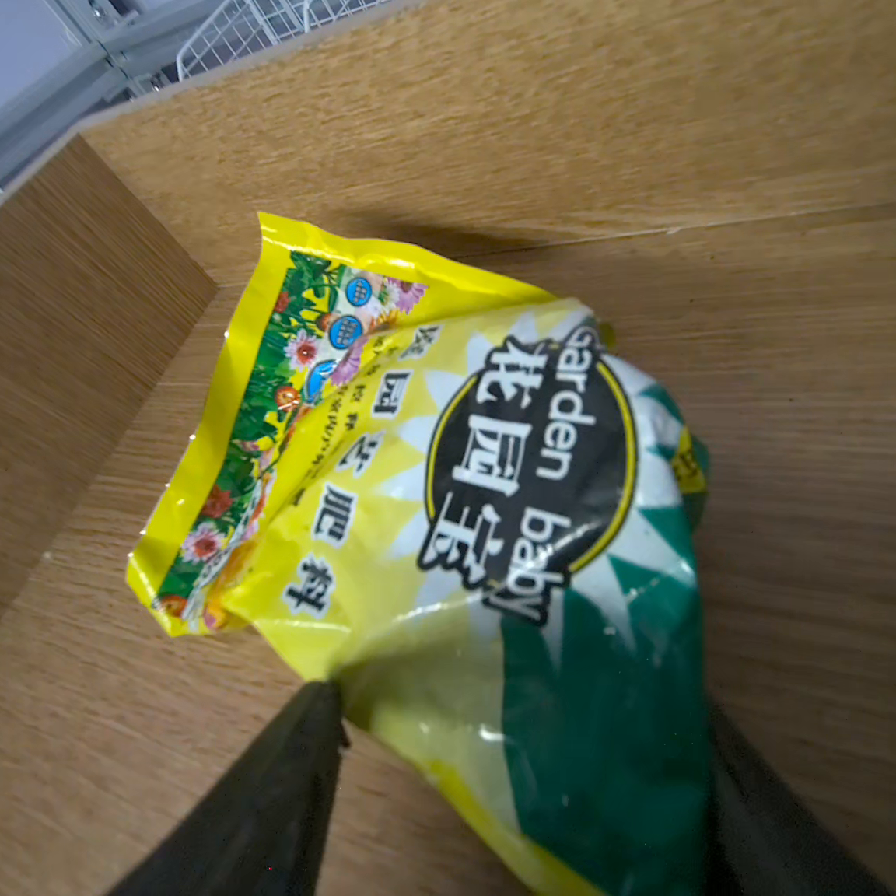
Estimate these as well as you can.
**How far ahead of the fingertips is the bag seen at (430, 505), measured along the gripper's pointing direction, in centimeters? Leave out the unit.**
0.8

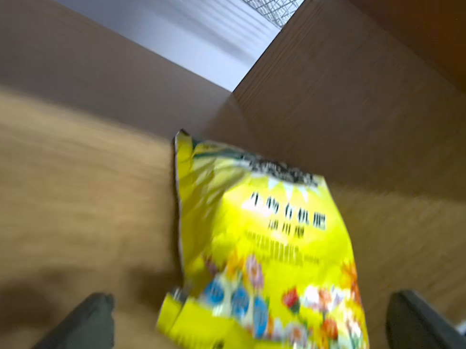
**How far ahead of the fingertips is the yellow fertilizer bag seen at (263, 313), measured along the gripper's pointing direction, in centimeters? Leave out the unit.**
1.4

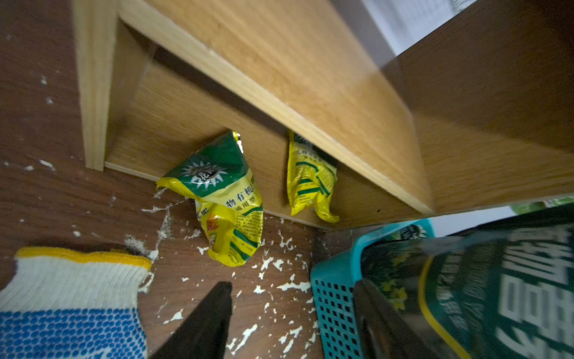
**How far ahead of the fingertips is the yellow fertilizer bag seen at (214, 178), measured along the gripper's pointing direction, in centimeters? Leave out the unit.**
8.4

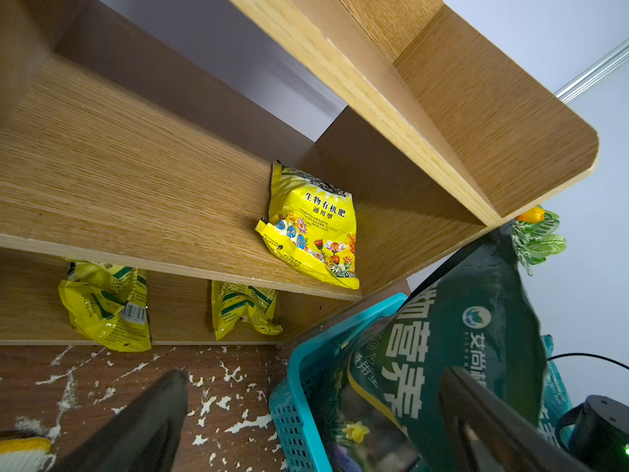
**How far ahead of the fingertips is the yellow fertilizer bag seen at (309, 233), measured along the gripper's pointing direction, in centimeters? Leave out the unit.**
15.6

